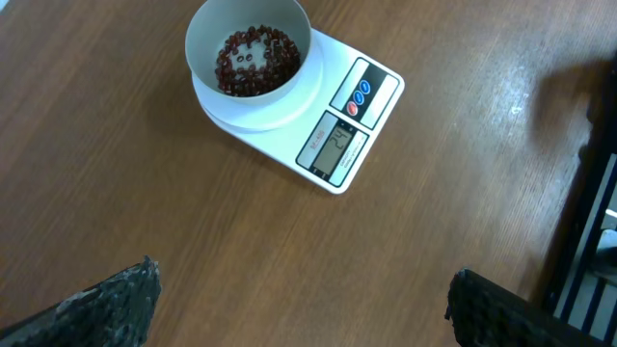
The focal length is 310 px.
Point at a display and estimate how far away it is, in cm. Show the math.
Pixel: (335, 146)
Edges: (321, 170), (344, 130)
Apparent size = √((344 - 321)² + (170 - 130)²) = 46 px
Actual size ≈ 5.1 cm
Distance = focal length · actual size / apparent size = 310 · 5.1 / 46 = 34.4 cm
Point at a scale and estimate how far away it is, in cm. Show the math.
Pixel: (335, 107)
Edges: (259, 150), (326, 35)
Apparent size = √((326 - 259)² + (150 - 35)²) = 133 px
Actual size ≈ 15.3 cm
Distance = focal length · actual size / apparent size = 310 · 15.3 / 133 = 35.7 cm
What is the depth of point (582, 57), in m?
0.363
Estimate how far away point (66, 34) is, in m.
0.407
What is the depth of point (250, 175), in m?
0.355
